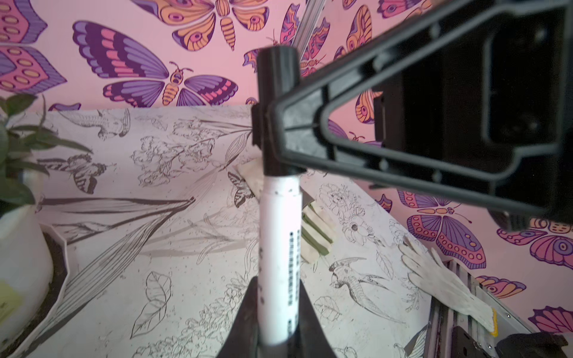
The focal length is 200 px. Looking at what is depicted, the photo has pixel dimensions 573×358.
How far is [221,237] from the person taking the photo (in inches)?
13.16

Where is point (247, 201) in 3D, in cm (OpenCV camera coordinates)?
(-5.7, 5.1, 40.8)

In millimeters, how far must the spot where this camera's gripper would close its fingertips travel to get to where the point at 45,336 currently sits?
260

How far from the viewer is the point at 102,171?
33.1 cm

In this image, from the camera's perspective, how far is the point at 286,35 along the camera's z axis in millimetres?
645

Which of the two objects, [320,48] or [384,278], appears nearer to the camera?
[384,278]

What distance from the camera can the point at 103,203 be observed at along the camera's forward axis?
11.71 inches

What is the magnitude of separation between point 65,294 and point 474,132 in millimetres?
354

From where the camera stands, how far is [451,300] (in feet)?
1.438

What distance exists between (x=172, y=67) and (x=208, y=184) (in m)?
0.291

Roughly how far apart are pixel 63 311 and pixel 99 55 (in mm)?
400

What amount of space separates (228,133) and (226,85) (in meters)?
0.166

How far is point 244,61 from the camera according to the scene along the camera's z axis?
0.603m

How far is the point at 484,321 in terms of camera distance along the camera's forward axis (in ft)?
1.401

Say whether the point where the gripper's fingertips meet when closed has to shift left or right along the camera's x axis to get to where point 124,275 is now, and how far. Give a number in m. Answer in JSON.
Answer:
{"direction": "left", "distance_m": 0.186}

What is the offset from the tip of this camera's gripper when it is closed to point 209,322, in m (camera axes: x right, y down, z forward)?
(-0.081, 0.122, 0.157)

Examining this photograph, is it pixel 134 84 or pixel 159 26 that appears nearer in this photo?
pixel 159 26

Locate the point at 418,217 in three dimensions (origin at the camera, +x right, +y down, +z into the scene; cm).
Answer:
(41.6, 11.7, 58.4)

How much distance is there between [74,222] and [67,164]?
10.8 centimetres

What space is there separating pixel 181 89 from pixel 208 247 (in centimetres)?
40.5

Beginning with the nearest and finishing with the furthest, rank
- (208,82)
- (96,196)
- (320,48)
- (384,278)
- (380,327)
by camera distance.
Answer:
(96,196) → (380,327) → (384,278) → (208,82) → (320,48)

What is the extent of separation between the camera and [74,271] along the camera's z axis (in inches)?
9.20

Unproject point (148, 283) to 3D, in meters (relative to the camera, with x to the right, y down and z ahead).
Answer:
(-0.159, 0.128, 0.254)

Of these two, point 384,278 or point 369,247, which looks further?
point 369,247

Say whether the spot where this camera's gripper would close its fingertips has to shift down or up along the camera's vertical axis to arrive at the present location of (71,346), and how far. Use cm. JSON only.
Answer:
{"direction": "down", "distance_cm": 10.7}

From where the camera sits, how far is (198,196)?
372 mm

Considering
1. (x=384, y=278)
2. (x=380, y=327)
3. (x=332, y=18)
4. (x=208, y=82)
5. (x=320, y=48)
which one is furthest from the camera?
(x=320, y=48)
